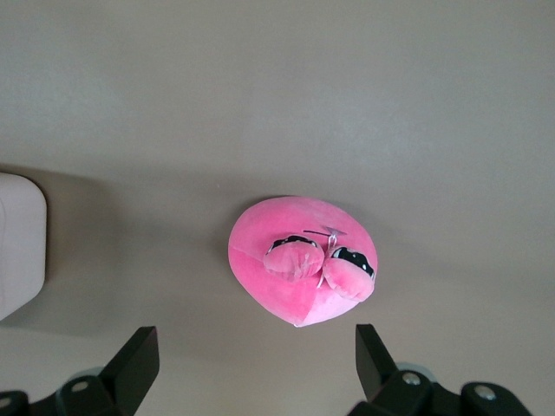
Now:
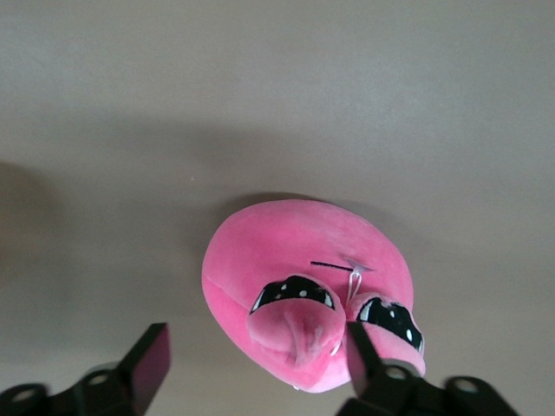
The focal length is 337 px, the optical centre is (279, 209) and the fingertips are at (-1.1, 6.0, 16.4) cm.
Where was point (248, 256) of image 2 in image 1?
[262, 229]
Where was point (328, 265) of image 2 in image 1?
[314, 232]
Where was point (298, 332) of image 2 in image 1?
[295, 257]
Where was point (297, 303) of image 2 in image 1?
[294, 244]
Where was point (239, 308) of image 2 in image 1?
[257, 262]
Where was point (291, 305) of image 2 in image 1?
[291, 245]
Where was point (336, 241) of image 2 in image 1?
[320, 219]
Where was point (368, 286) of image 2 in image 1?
[339, 242]
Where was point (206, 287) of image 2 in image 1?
[232, 254]
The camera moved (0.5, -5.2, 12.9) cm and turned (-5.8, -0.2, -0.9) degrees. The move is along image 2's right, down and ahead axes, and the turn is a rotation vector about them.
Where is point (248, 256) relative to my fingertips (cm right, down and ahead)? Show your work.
Same point in image 1: (262, 229)
Lens distortion: small
Without the rotation = (262, 229) rotated by (5.8, 0.2, 0.9) degrees = (263, 195)
Parallax in y = 195 - 256 = -61 px
Pixels from centre = 195 - 209 = -14 px
Depth = (focal length * move down - pixels from centre * move ahead) / parallax = (337 * (-5.2) - (-14) * 12.9) / (-61) = (-1752.4 - (-180.6)) / (-61) = -1571.8 / (-61) = 25.8 cm
Right of the camera = (x - centre x) * depth / focal length = (248 - 279) * 25.8 / 337 = -2.4 cm
Down from the camera = (y - centre y) * depth / focal length = (256 - 209) * 25.8 / 337 = 3.6 cm
From the fingertips = (right, down, depth) - fingertips = (-2.4, 3.6, 25.8) - (-1.1, 6.0, 16.4) = (-1.3, -2.4, 9.4) cm
Would closing now pinch that exact spot? no
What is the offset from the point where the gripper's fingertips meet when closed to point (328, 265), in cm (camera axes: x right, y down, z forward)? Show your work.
Same point in image 1: (314, 232)
Lens distortion: small
Without the rotation = (314, 232) rotated by (5.8, 0.2, 0.9) degrees = (315, 198)
Parallax in y = 198 - 265 = -67 px
Pixels from centre = 198 - 209 = -11 px
Depth = (focal length * move down - pixels from centre * move ahead) / parallax = (337 * (-5.2) - (-11) * 12.9) / (-67) = (-1752.4 - (-141.9)) / (-67) = -1610.5 / (-67) = 24.0 cm
Right of the camera = (x - centre x) * depth / focal length = (328 - 279) * 24.0 / 337 = 3.5 cm
Down from the camera = (y - centre y) * depth / focal length = (265 - 209) * 24.0 / 337 = 4.0 cm
From the fingertips = (right, down, depth) - fingertips = (3.5, 4.0, 24.0) - (-1.1, 6.0, 16.4) = (4.6, -2.0, 7.6) cm
Would closing now pinch that exact spot? no
